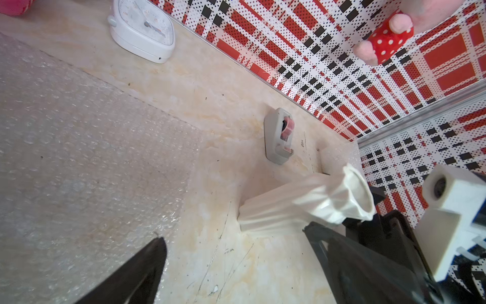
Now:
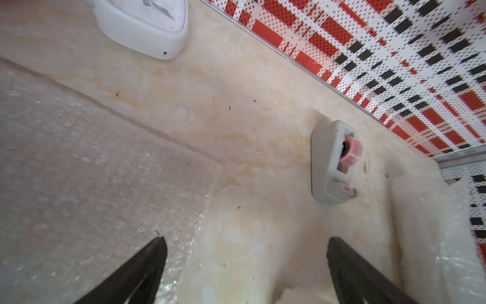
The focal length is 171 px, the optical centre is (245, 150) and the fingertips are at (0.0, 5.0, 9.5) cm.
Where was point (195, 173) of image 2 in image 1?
[187, 137]
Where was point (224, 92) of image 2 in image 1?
[201, 87]
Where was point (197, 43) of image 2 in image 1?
[179, 53]
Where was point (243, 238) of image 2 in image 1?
[222, 179]
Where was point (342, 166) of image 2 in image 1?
[283, 136]
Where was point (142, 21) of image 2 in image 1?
[146, 37]
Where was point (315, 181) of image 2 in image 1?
[267, 148]
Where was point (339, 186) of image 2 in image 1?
[281, 146]
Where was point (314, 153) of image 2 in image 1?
[266, 130]
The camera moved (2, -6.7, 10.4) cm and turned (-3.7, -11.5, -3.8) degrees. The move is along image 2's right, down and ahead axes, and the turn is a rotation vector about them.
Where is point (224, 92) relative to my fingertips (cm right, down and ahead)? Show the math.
In image 1: (201, 87)
Lens distortion: small, but non-square pixels can throw off triangulation
Depth by eye: about 24.3 cm
Right of the camera: about -2.9 cm
Down from the camera: about -7.7 cm
From the fingertips = (right, down, depth) - fingertips = (-2.9, -7.7, 24.3) - (0.0, 5.0, 9.5) = (-2.9, -12.7, 14.8) cm
Between the fingers? no
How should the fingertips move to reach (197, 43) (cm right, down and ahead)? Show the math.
In image 1: (179, 53)
Lens distortion: small
Corrected for the turn = (179, 53) rotated by (3.7, 11.5, 3.8) degrees = (221, 40)
Disparity in x = 221 - 197 = 24 px
Pixels from centre = 221 - 245 = -24 px
Depth = (focal length * move right - pixels from centre * move ahead) / disparity = (171 * 2 - (-24) * 10.4) / 24 = (342 - (-249.6)) / 24 = 591.6 / 24 = 24.7 cm
Right of the camera: about -6.9 cm
Down from the camera: about -14.4 cm
From the fingertips = (right, down, depth) - fingertips = (-6.9, -14.4, 24.7) - (0.0, 5.0, 9.5) = (-6.9, -19.4, 15.2) cm
Between the fingers? no
